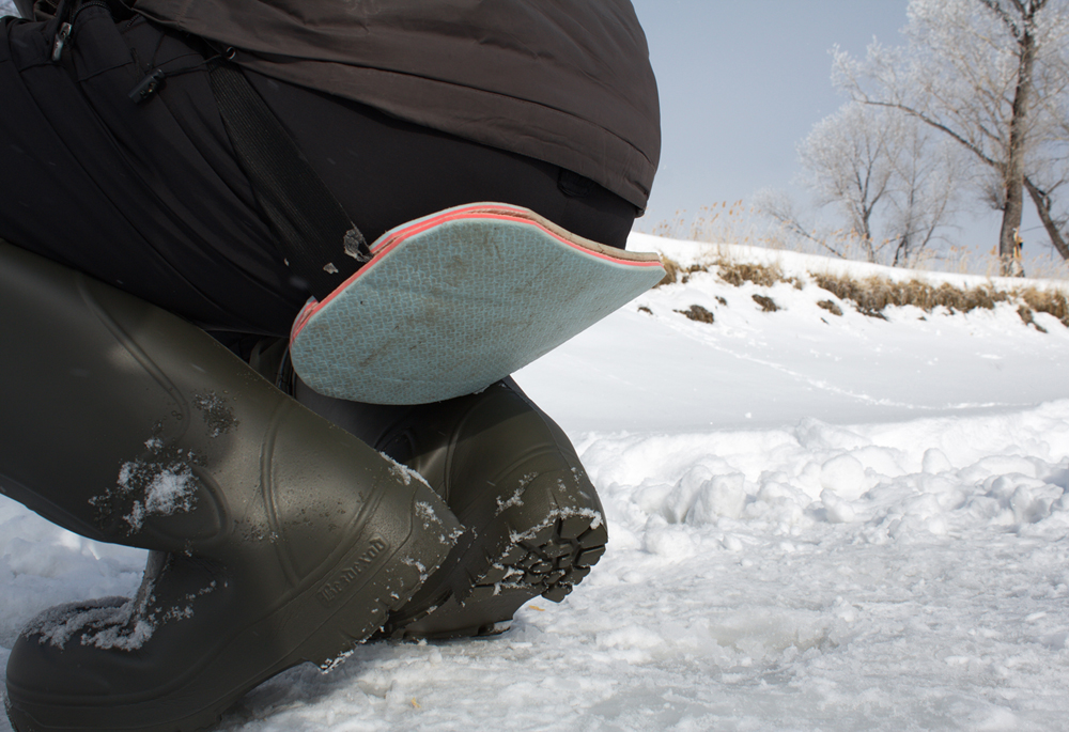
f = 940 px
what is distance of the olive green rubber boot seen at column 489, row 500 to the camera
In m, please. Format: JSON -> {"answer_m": 0.866}
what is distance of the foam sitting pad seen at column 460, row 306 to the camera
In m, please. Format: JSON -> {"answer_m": 0.741}
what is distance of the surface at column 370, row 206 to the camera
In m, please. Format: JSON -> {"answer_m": 0.702}
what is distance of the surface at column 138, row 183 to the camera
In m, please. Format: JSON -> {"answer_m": 0.699}
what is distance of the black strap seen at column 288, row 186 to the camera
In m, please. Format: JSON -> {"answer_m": 0.686}
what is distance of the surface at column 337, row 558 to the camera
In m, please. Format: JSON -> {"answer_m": 0.719}
